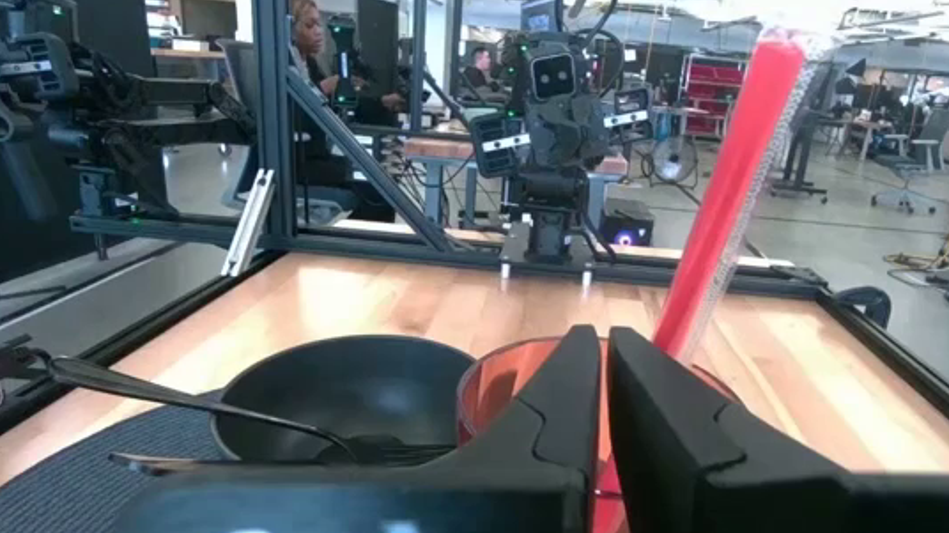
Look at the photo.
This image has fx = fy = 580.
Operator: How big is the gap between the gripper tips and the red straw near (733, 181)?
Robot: 44 millimeters
